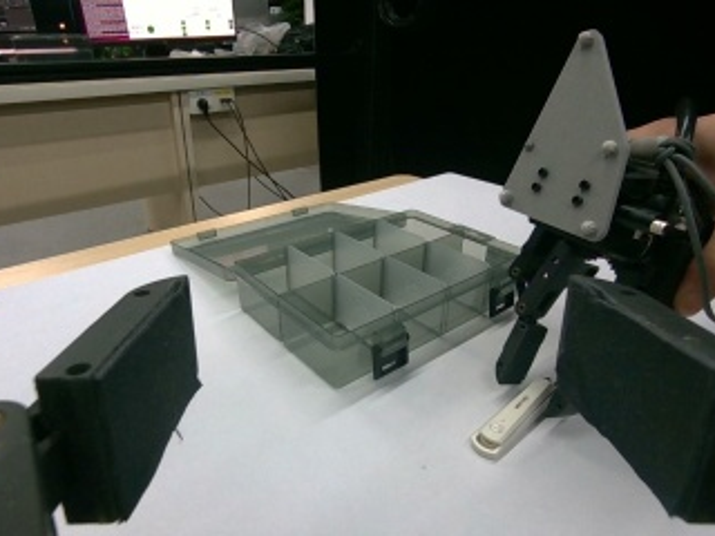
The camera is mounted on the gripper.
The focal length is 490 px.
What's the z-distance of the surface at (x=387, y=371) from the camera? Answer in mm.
Maybe 305 mm.
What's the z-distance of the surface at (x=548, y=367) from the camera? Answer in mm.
Maybe 321 mm.
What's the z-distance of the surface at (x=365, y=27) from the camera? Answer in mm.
Maybe 1175 mm.
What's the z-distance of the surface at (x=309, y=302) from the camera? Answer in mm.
Maybe 331 mm.
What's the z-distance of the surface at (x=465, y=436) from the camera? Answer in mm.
Maybe 265 mm.
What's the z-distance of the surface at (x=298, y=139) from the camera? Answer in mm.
Maybe 1889 mm.
